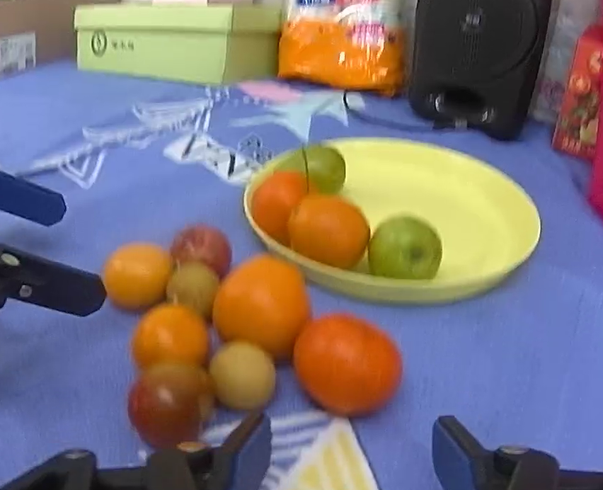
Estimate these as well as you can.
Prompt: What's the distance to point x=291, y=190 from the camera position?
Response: about 11.5 inches

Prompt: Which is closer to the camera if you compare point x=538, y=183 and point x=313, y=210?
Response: point x=313, y=210

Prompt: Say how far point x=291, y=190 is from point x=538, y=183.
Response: about 8.3 inches

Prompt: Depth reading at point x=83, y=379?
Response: about 7.9 inches

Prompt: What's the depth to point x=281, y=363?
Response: about 8.4 inches

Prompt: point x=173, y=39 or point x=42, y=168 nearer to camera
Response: point x=42, y=168

